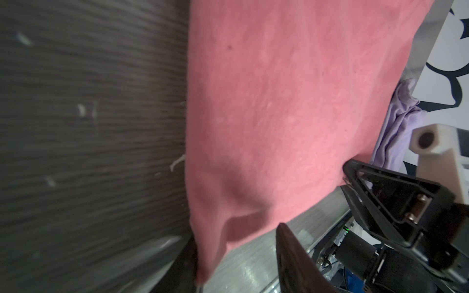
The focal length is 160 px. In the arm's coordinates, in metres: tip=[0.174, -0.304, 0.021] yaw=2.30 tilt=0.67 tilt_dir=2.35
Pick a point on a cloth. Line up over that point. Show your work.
Cloth: pixel (295, 68)
Going straight down, the gripper lands at: (233, 228)
Offset right in the picture ≈ 0.017 m
Offset up in the picture ≈ 0.082 m
Picture right, in the arm's axes = (cos(yaw), sin(yaw)) = (cos(2.30), sin(2.30)) = (-0.666, 0.746)
Picture up, in the arm's axes = (-sin(yaw), cos(yaw)) = (-0.746, -0.666)
Move = offset right × picture right + offset up × picture up = 0.017 × (-0.666, 0.746) + 0.082 × (-0.746, -0.666) = (-0.072, -0.042) m
New position = tip + move = (0.174, -0.304) + (-0.072, -0.042) = (0.102, -0.346) m
Length of the move = √((-0.072)² + (-0.042)²) = 0.083 m
Lined up before the move (within 0.02 m)? 0.083 ≥ 0.02, so no
